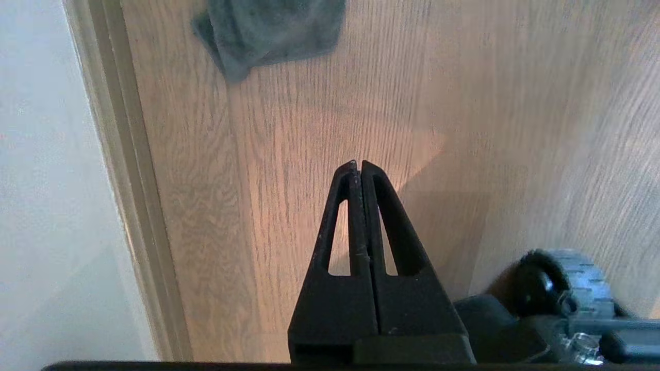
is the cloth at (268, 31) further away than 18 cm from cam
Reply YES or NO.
YES
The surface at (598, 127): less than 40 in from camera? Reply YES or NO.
YES
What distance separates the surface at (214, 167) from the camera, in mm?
486 mm
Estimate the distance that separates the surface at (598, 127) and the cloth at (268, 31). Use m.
0.46 m
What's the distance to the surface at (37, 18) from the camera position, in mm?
302 mm
